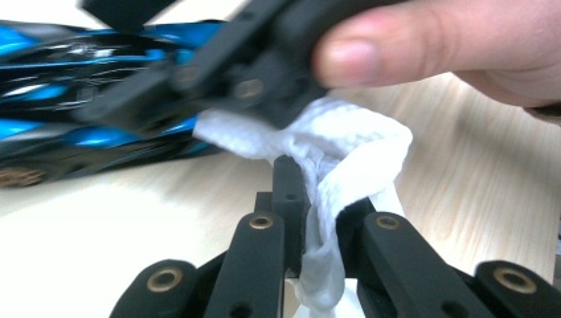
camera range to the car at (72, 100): 0.108 m
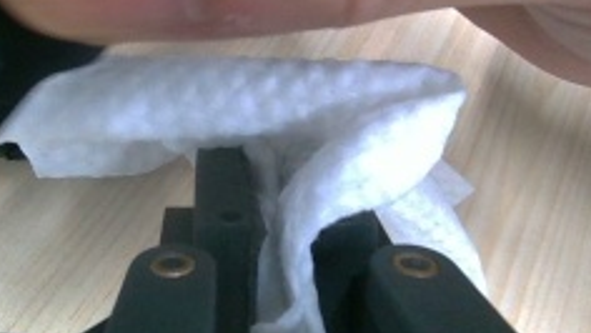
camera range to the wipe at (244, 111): 0.079 m
